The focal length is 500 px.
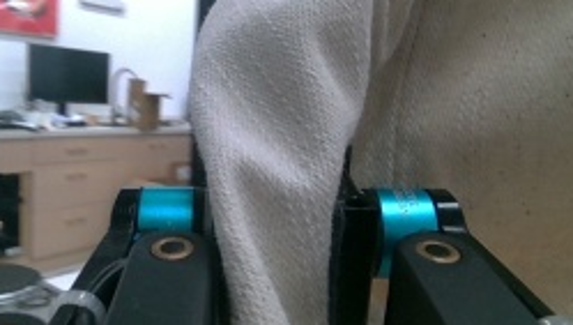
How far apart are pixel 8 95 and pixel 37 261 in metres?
1.102

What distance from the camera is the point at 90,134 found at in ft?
9.937

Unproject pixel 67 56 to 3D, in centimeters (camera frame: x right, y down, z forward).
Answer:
(-150.5, -72.9, 326.2)

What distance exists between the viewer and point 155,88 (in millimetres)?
4077

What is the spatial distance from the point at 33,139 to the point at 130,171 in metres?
0.762

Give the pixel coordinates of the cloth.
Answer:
(484,104)

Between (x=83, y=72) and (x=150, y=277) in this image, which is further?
(x=83, y=72)

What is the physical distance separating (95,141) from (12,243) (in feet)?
2.566

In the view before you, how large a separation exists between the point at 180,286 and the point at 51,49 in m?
3.556

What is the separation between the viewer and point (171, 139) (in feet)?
11.905

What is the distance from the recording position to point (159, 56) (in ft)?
13.513

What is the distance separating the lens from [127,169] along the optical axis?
3.313m

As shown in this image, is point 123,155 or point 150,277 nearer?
point 150,277

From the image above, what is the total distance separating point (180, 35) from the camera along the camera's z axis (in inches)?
169.26

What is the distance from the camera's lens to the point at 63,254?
115.47 inches

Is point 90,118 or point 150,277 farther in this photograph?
point 90,118

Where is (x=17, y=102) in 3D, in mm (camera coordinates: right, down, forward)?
(-1768, -392, 3079)

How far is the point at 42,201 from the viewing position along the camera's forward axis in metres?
2.783
